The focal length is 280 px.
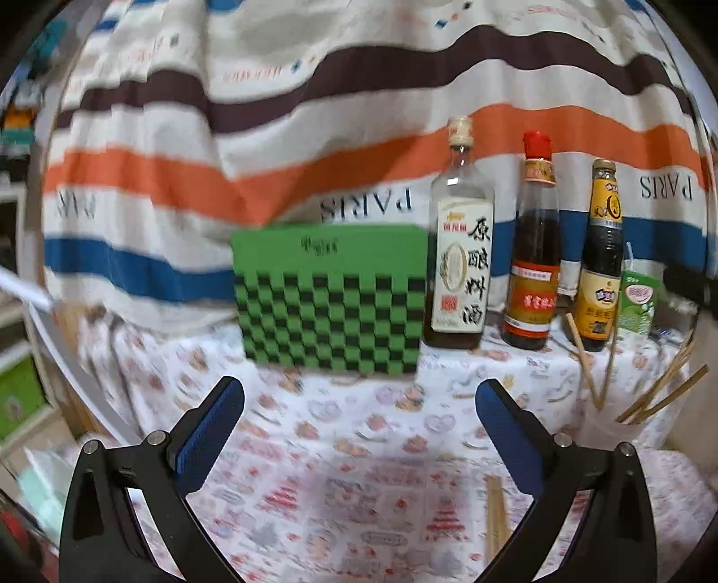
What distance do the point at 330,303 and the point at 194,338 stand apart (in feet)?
0.676

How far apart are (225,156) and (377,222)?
8.53 inches

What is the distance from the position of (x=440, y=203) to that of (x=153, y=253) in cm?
35.4

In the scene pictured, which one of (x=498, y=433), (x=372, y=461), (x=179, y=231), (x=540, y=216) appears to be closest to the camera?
(x=498, y=433)

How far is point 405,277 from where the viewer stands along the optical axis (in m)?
0.223

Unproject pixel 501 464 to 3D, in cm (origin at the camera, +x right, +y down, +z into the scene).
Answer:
(18.7, 21.5, 27.5)

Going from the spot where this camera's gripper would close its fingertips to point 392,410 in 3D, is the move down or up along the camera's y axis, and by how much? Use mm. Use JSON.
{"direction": "down", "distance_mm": 89}

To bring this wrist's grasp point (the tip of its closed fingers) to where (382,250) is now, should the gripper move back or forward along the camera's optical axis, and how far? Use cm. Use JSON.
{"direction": "forward", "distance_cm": 8.8}

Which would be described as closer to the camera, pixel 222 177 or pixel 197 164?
pixel 197 164

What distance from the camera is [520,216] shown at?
266mm

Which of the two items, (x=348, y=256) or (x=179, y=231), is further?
(x=179, y=231)

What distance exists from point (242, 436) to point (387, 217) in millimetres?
357

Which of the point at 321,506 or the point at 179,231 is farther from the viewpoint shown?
the point at 179,231

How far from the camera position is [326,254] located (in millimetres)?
225

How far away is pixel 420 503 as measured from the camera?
23.4cm

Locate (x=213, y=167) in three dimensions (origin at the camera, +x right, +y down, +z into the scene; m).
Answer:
(-0.171, -0.157, 0.269)

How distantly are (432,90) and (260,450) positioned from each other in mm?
534

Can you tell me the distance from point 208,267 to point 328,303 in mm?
179

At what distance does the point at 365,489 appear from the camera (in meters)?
0.258

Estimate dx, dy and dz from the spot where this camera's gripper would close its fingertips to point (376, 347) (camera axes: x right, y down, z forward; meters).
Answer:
(0.017, 0.009, 0.114)

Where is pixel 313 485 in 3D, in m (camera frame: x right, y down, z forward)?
(-0.050, 0.213, 0.262)

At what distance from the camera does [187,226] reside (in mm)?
281

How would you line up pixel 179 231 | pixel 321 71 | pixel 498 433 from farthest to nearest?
1. pixel 179 231
2. pixel 321 71
3. pixel 498 433

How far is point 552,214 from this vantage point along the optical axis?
0.245 meters

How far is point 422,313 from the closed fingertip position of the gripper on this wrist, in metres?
0.116

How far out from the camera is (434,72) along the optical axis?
0.880ft

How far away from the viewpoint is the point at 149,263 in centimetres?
28.9
